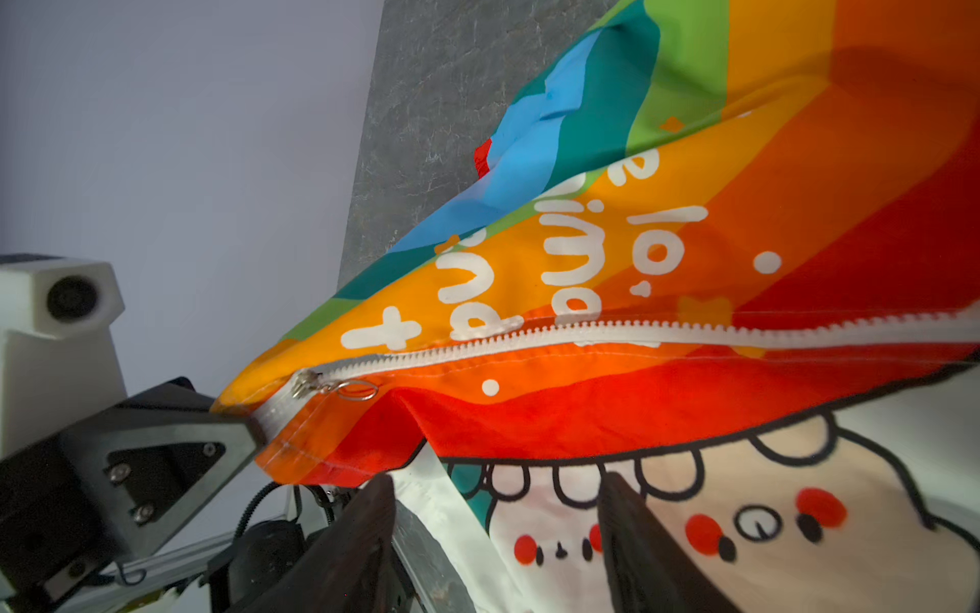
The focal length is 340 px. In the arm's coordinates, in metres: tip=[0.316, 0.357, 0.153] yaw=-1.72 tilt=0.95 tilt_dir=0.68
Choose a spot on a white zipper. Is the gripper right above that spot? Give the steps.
White zipper: pixel (297, 388)
Going straight down, the gripper lands at: (626, 434)
Gap right in the image ~ -0.117 m
Gap up in the image ~ 0.018 m
Image right, in the arm's axes = (cos(yaw), sin(yaw)) = (cos(-1.72), sin(-1.72)) = (-0.149, -0.989)
Image up, in the arm's axes = (-sin(yaw), cos(yaw)) = (0.989, -0.149)
Move = gap right * image right + gap up * image up = -0.117 * (-0.149, -0.989) + 0.018 * (0.989, -0.149) = (0.035, 0.113) m
Goal = tip + move = (0.316, 0.357) + (0.035, 0.113) = (0.351, 0.470) m
Distance to move = sqrt(0.035**2 + 0.113**2) = 0.118 m
Lined up (within 0.02 m)? 0.118 >= 0.02, so no
